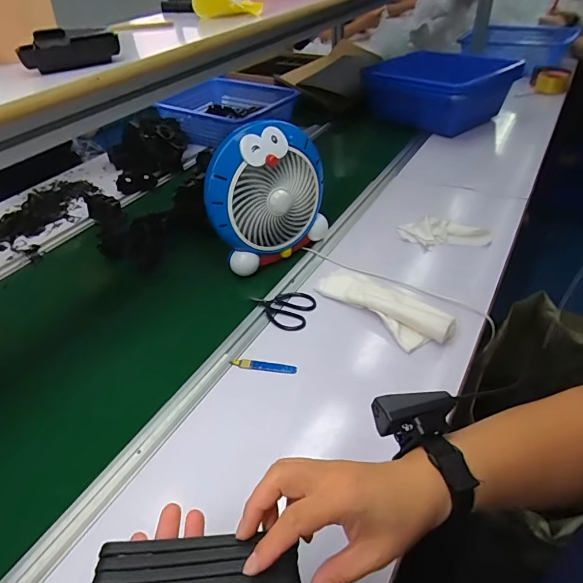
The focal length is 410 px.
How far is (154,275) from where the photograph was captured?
2.939 ft

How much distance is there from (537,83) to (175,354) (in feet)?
4.793

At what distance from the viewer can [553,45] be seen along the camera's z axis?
150.2cm

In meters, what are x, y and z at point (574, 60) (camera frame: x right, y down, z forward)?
(1.073, -0.879, 1.569)

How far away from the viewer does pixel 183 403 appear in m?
0.570

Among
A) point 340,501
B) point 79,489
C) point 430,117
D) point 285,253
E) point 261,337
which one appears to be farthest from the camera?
point 430,117

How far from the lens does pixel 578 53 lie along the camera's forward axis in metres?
1.549

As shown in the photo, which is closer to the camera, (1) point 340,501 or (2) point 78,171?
(1) point 340,501

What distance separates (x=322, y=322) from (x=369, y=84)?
0.854 metres

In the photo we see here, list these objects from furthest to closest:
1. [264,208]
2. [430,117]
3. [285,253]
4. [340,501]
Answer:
1. [430,117]
2. [285,253]
3. [264,208]
4. [340,501]

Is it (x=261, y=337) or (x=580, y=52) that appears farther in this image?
(x=580, y=52)

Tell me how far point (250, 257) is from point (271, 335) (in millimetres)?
171

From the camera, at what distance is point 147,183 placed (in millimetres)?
1053

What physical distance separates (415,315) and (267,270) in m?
0.296

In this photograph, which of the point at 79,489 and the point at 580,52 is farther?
the point at 580,52

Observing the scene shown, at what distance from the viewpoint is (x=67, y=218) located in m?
0.974

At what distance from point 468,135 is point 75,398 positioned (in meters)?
1.263

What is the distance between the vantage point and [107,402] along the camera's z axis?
1023mm

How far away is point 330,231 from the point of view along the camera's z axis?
85.0 centimetres

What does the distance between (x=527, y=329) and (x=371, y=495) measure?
853 mm

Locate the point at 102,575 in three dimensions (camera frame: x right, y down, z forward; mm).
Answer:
(-136, 203, 296)

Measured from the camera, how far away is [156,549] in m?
0.304

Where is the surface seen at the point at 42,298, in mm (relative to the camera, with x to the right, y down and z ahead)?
(-537, 14, 891)
